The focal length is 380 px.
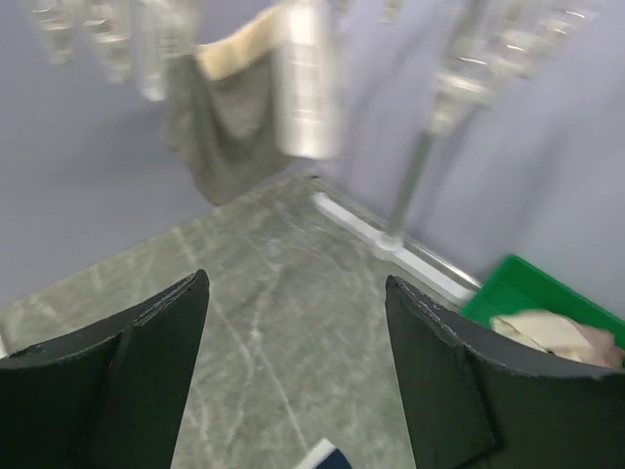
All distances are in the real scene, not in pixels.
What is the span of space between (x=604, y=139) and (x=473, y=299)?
29.5cm

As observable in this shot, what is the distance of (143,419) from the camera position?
0.309 ft

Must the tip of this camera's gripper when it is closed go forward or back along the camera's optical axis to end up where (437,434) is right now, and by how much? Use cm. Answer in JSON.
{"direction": "back", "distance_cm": 6.1}

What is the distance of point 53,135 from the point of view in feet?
1.548

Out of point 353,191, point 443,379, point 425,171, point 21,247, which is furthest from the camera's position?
point 353,191

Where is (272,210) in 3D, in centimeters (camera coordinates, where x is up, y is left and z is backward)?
(5.4, 7.8, -78.4)

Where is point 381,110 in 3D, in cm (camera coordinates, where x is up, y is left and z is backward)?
(25.1, -14.0, -75.9)

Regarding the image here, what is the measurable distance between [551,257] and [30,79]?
798mm

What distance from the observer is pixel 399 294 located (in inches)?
4.98

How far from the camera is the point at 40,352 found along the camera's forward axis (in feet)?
0.246

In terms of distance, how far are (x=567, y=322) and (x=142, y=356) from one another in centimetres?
69.0

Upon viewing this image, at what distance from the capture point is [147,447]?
3.82 inches

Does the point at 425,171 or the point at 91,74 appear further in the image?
the point at 425,171

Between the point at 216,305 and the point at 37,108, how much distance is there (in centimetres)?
34.3

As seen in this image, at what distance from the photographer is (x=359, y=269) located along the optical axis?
0.697m

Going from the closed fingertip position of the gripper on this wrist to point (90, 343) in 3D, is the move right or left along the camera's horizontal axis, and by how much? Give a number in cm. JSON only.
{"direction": "left", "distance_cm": 4.1}

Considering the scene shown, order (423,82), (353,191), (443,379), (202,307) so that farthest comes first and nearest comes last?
(353,191)
(423,82)
(202,307)
(443,379)

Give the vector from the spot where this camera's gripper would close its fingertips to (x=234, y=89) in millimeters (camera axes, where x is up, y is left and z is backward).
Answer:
(200, 88, -321)

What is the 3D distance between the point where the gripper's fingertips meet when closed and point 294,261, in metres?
0.539

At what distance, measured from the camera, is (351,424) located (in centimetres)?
48.8

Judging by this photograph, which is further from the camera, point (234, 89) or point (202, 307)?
point (234, 89)

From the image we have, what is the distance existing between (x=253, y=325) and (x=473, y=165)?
0.472 m

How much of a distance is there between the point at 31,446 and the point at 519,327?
2.213 feet

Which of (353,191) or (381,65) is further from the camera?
(353,191)

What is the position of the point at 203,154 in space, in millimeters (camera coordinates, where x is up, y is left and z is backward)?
(107, 140, -498)

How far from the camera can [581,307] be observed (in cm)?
63.7

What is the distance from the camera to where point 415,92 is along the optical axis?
27.44 inches
